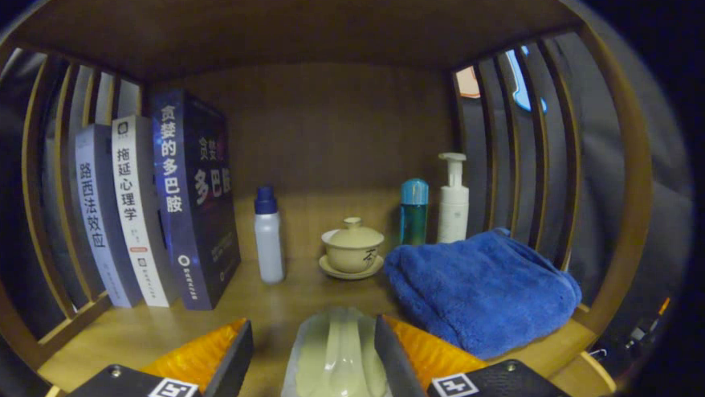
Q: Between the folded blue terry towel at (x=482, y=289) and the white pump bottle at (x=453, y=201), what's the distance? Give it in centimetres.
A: Just about 18.0 centimetres.
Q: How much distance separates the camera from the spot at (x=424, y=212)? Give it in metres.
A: I'd say 0.329 metres.
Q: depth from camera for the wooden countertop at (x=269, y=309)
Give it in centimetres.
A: Approximately 23.2 centimetres.
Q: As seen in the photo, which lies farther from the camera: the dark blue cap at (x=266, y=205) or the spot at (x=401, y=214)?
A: It would be the spot at (x=401, y=214).
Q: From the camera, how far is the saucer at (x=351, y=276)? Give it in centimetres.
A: 30.1 centimetres or so.
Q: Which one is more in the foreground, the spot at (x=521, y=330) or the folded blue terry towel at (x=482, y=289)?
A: The spot at (x=521, y=330), I think.
